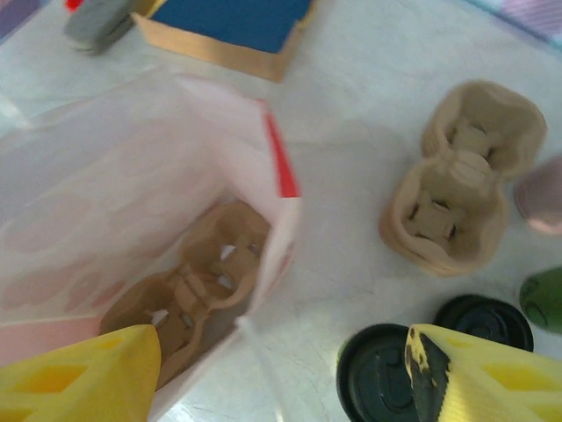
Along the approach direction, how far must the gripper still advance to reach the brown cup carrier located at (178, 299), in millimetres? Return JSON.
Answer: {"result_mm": 213}
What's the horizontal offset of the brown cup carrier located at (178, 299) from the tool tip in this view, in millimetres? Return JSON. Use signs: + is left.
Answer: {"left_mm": 105}
